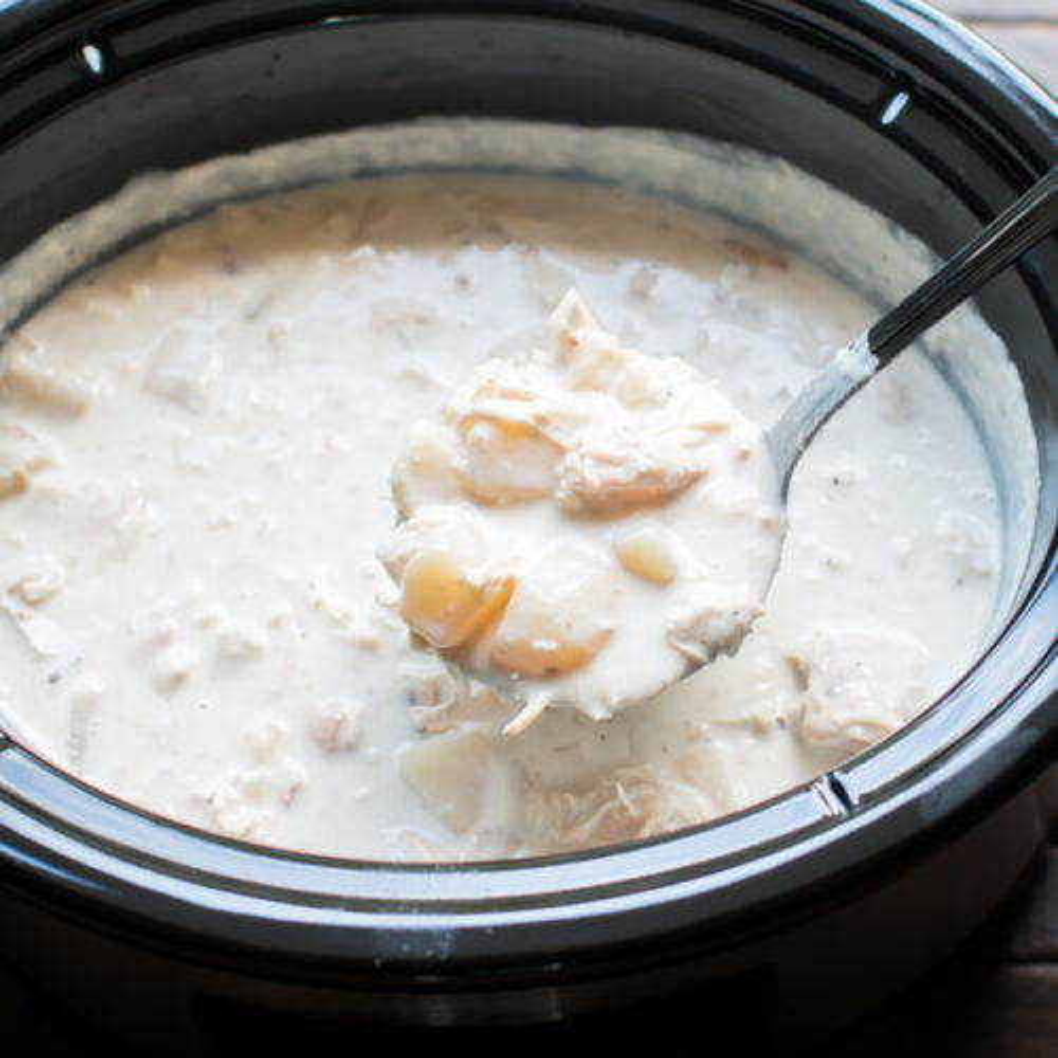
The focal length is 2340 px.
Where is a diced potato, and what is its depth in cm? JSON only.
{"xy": [557, 614], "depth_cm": 51.2}
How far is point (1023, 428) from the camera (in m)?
0.59
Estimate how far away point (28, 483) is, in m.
0.61
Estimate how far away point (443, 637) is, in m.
0.52
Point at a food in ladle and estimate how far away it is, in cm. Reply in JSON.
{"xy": [585, 523], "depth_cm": 53.0}
